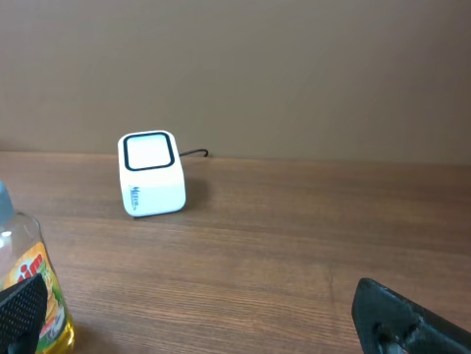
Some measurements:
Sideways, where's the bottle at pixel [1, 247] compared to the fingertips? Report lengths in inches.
5.3 inches left
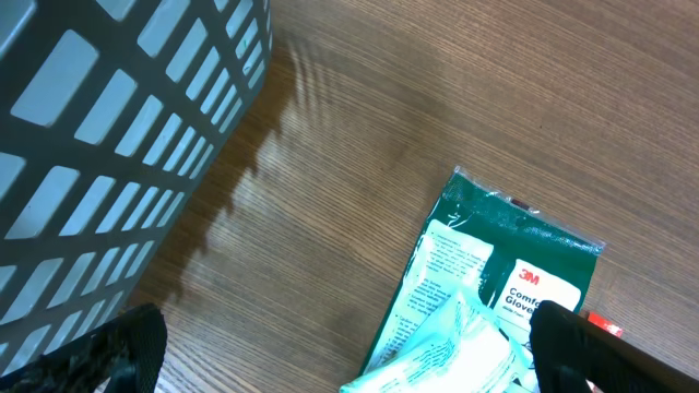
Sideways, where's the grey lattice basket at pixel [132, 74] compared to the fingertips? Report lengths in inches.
2.9 inches left
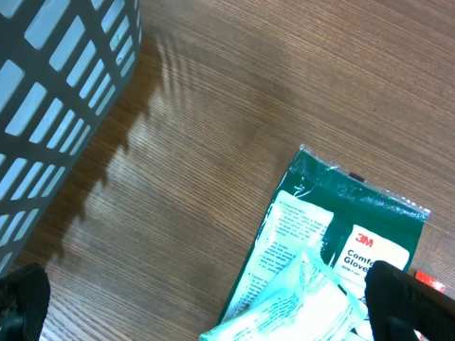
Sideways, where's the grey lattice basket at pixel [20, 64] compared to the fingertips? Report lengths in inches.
2.9 inches left
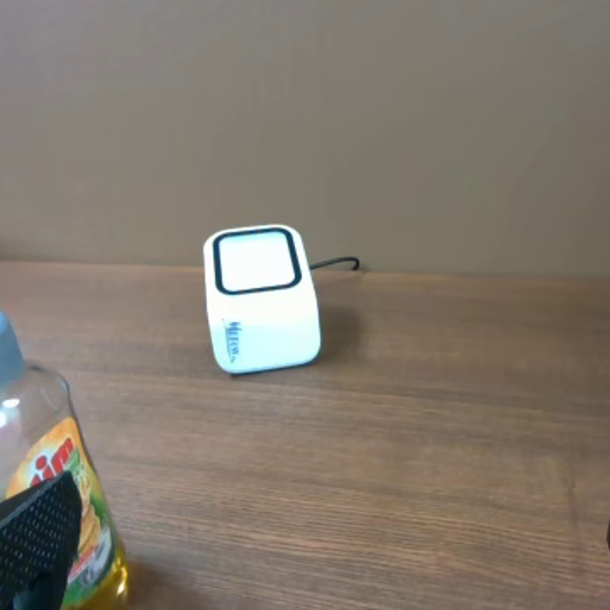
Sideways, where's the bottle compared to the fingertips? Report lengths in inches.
5.3 inches left
